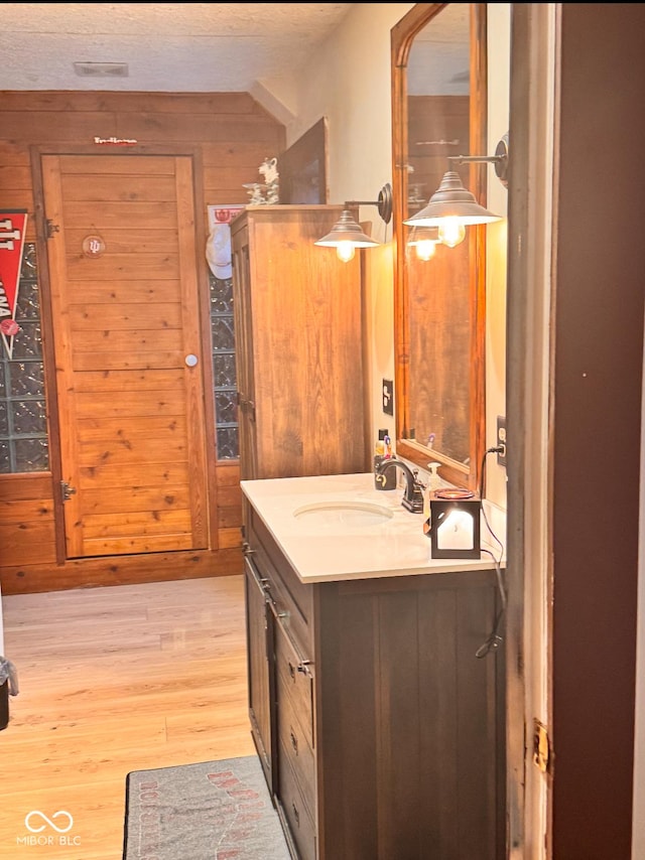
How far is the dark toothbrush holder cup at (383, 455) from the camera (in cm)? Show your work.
Opposite edges: (383, 429), (386, 491)
True size ~ 18.9 cm
Size in the image = sqrt((386 - 383)**2 + (491 - 429)**2) = 62 px
Focal length ~ 880 px
Distance from the camera = focal length * true size / size in the image = 880 * 18.9 / 62 = 268.3 cm
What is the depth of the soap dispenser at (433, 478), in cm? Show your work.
Opposite edges: (435, 461), (434, 491)
True size ~ 7.5 cm
Size in the image = sqrt((435 - 434)**2 + (491 - 461)**2) = 30 px
Distance from the camera = focal length * true size / size in the image = 880 * 7.5 / 30 = 220.0 cm
